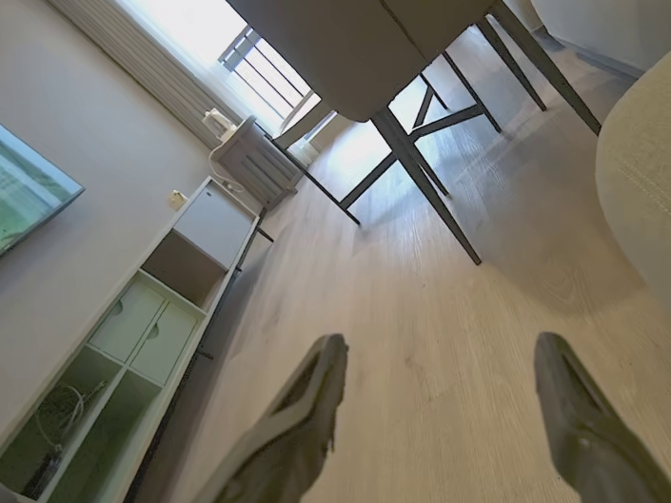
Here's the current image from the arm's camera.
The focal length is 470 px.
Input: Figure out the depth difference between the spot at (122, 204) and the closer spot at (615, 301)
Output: About 7.2 ft.
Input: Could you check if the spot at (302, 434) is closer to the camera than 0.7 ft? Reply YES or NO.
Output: YES.
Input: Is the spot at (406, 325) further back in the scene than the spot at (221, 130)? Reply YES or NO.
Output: NO.
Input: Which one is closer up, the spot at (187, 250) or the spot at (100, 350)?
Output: The spot at (100, 350) is closest.
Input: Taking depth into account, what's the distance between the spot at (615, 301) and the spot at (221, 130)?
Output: Best guess: 10.8 ft.
